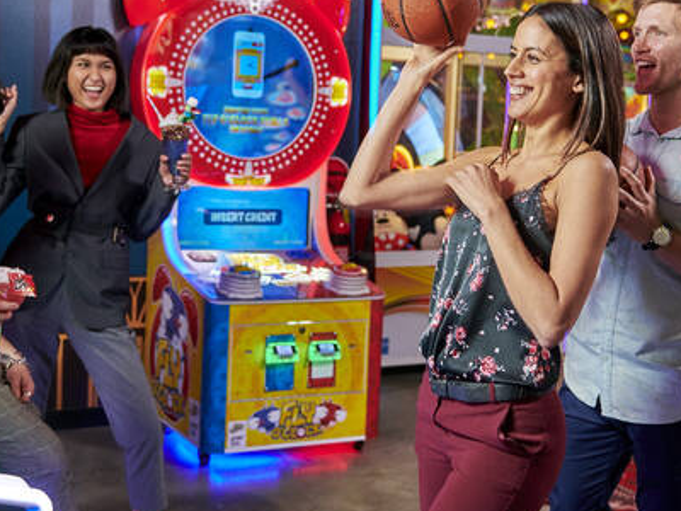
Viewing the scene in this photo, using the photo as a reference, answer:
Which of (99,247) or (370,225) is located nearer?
(99,247)

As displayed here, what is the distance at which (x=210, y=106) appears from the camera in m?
4.37

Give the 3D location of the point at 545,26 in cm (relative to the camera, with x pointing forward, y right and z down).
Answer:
(207, 39, -44)

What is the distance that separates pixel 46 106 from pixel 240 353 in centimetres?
147

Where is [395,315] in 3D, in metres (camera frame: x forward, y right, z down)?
(6.28, 0.32, 0.35)

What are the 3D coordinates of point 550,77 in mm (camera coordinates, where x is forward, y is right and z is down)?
(2075, 401, -339)

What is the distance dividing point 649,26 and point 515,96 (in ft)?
1.61

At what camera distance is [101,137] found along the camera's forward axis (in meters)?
3.46

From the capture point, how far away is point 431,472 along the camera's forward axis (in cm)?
202

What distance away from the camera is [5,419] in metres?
2.58

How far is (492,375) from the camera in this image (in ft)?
6.39

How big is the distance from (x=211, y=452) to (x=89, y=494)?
0.50 meters

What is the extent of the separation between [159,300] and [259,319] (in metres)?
0.61

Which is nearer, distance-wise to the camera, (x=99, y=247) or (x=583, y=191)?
(x=583, y=191)

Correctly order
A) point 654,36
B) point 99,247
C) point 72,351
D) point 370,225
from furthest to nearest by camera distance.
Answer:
point 370,225 → point 72,351 → point 99,247 → point 654,36

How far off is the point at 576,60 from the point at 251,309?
248cm

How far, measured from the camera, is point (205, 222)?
456 cm

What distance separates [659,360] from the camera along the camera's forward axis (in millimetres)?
2379

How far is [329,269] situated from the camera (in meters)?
4.67

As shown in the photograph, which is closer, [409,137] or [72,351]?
[72,351]

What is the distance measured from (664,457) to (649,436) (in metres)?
0.05

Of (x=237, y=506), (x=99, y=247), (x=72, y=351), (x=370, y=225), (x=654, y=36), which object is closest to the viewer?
(x=654, y=36)

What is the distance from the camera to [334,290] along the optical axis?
4.57 m
